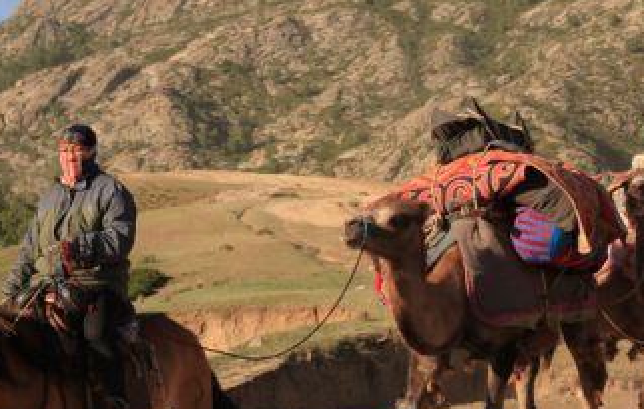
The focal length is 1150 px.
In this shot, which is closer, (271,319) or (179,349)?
(179,349)

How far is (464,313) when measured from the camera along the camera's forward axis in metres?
11.4

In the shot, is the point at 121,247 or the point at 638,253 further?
the point at 638,253

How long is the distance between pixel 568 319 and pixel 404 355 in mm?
11283

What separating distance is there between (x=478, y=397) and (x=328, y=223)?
34707 millimetres

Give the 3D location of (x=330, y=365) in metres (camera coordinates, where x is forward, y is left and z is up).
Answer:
(22.52, -0.17, -3.16)

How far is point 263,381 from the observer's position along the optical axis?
69.9 feet

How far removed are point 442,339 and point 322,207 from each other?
5114 centimetres

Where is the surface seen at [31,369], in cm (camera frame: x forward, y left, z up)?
(936, 228, -131)

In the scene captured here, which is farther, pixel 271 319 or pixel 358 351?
pixel 271 319

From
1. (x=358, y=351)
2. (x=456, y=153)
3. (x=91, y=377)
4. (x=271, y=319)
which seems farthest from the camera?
(x=271, y=319)

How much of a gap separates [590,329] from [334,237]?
39.5 meters

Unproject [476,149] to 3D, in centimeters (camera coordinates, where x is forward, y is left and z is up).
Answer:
(1367, -185, 66)

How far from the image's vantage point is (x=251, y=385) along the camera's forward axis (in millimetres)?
21060

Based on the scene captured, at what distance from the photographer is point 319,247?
159ft

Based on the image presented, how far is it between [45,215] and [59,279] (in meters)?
0.69

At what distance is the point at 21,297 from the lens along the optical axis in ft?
33.6

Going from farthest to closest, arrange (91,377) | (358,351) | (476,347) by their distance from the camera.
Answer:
(358,351) > (476,347) > (91,377)

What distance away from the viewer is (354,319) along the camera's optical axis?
26016 mm

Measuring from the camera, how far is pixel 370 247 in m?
10.6

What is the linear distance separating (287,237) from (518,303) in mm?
40409

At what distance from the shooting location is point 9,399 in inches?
361

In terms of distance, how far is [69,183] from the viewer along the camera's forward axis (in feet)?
34.3
